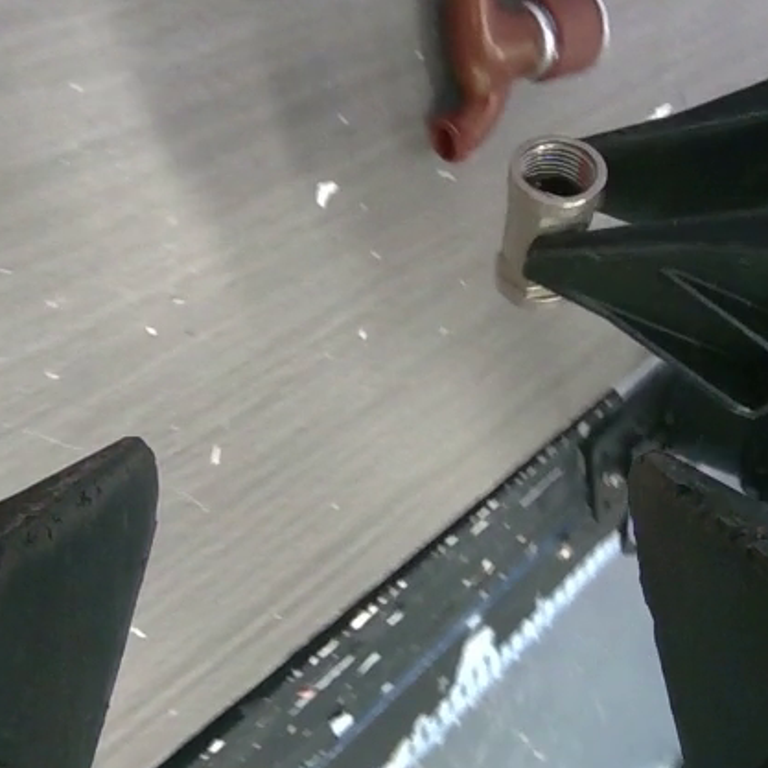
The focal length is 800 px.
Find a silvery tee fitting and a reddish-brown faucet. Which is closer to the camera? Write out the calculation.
Silvery tee fitting: pixel (555, 166), depth ≈ 21.9 cm
Reddish-brown faucet: pixel (535, 39), depth ≈ 31.1 cm
Compare the depths: 21.9 < 31.1
Answer: silvery tee fitting
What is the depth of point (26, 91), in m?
0.22
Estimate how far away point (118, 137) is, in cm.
23.7
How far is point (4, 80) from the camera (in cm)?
21.2
